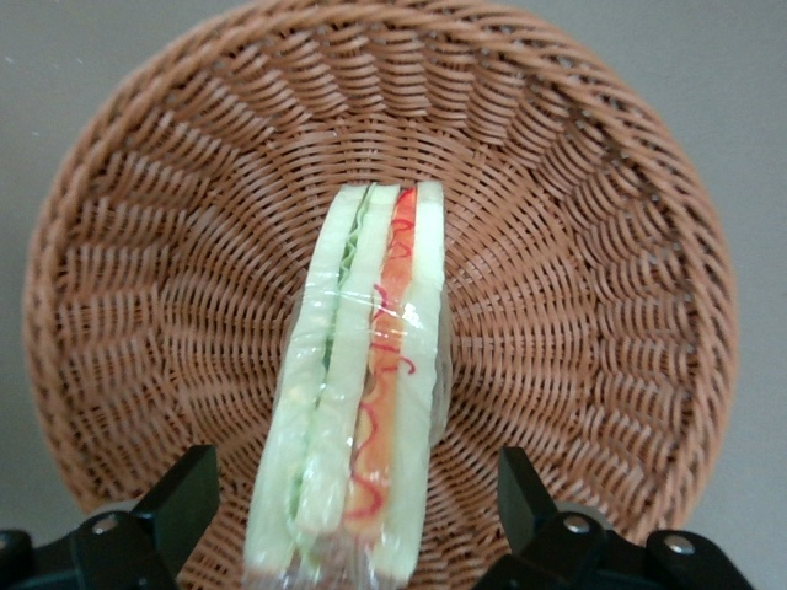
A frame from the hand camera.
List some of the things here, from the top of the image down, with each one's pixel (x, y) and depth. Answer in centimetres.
1. brown wicker basket: [590, 282]; 22.6 cm
2. wrapped sandwich: [340, 497]; 13.1 cm

